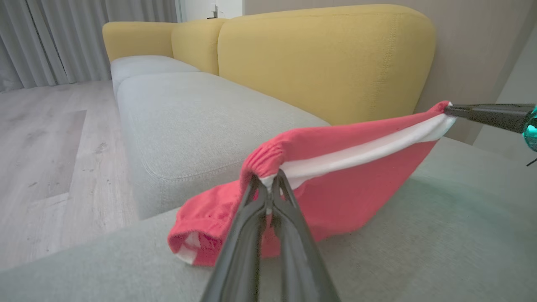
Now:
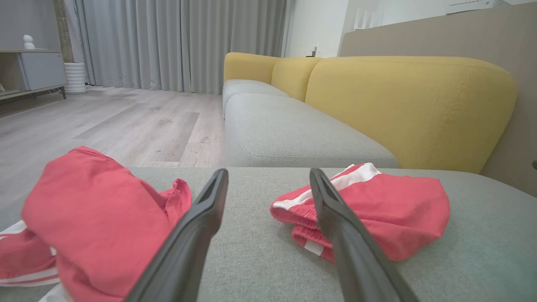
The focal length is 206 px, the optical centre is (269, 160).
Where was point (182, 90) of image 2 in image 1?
[55, 83]
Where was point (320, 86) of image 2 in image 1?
[232, 53]
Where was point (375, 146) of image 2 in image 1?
[313, 120]
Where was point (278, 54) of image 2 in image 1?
[174, 17]
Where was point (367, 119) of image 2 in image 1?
[295, 88]
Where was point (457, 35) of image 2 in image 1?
out of view
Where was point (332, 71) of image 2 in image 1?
[242, 34]
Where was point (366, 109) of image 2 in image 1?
[291, 76]
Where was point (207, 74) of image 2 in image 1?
[85, 55]
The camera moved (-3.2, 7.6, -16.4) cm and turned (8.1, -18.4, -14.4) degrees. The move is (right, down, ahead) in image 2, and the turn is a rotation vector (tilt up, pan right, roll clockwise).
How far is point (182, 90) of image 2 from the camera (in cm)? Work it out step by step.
In image 1: (55, 83)
Lens distortion: too large to triangulate
Depth ≈ 334.3 cm
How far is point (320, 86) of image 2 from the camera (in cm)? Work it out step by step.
In image 1: (232, 53)
Lens distortion: small
Without the rotation = (232, 53) rotated by (-8.1, 18.4, 14.4) degrees = (321, 89)
Parallax in y = 89 - 86 = 3 px, too small to triangulate
Depth ≈ 139.4 cm
